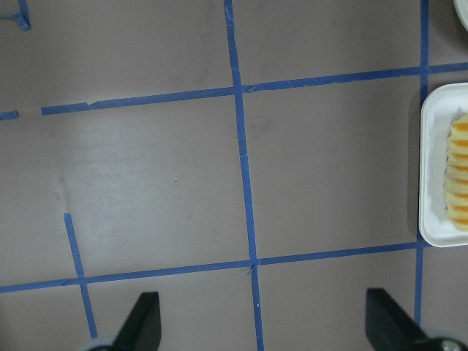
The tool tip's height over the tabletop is 30 cm.
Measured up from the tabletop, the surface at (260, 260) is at 0 cm.
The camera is 44 cm above the tabletop.
